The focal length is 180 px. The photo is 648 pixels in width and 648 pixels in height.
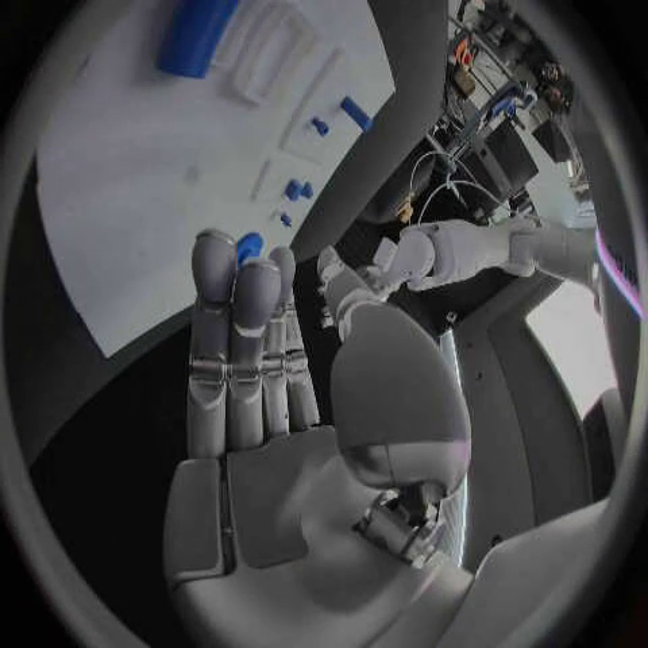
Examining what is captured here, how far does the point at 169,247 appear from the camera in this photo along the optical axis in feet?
0.485

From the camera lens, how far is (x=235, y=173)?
15.4 centimetres

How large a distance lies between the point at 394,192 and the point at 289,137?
1.368 m

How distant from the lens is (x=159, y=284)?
0.555 feet

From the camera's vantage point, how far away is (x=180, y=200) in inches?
4.84

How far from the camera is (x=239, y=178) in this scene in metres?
0.164

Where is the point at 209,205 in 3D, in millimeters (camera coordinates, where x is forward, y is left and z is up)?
(160, 116, 101)

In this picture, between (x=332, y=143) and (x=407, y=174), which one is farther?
(x=407, y=174)

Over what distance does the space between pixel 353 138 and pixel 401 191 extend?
1224 mm

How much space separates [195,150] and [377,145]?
1.230 ft

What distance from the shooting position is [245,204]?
20.2 centimetres

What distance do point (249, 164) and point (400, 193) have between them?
4.623 feet

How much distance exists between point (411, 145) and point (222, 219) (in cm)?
58.6

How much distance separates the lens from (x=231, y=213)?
0.641ft

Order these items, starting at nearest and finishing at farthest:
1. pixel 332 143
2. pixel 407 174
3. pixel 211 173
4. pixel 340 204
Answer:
pixel 211 173 → pixel 332 143 → pixel 340 204 → pixel 407 174

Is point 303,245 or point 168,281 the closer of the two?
point 168,281

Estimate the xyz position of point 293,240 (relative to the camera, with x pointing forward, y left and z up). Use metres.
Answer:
(0.434, 0.062, 0.164)

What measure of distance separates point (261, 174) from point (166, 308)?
0.651 ft

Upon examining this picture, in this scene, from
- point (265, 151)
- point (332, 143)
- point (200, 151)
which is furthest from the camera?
point (332, 143)

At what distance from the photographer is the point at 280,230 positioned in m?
0.324

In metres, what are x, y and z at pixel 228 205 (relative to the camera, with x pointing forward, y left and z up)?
(0.182, 0.105, 0.110)

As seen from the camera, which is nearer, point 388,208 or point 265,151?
point 265,151

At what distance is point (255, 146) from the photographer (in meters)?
0.145
